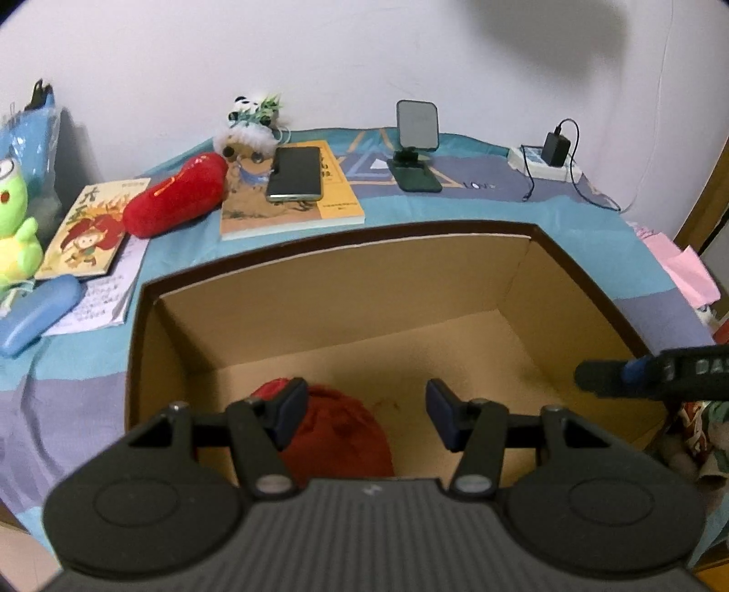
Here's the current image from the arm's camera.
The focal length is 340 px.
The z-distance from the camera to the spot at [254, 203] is 40.1 cm.
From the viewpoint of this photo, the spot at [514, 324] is 32.0 cm away.
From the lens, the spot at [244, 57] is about 39.9 cm away.
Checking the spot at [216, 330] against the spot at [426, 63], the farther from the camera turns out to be the spot at [426, 63].
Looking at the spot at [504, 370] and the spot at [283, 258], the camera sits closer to the spot at [283, 258].
